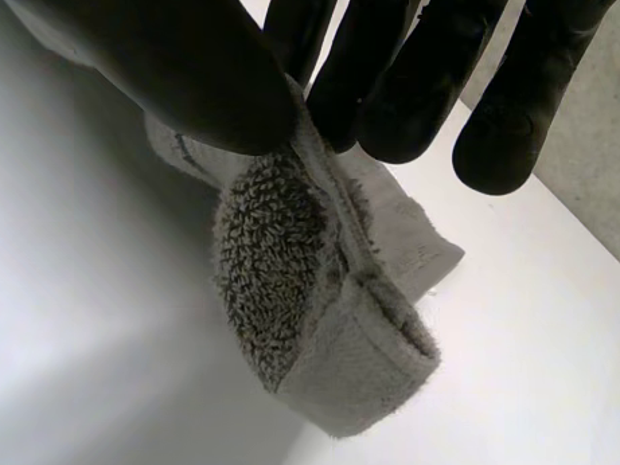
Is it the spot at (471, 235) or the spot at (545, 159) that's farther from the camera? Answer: The spot at (545, 159).
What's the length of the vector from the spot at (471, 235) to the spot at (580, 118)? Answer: 0.294 m.
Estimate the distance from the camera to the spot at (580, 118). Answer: 0.652 m.
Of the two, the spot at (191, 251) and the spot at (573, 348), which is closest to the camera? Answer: The spot at (191, 251).
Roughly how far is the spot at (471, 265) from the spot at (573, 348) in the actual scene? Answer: 0.118 m.
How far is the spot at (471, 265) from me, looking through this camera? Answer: 0.456 m.
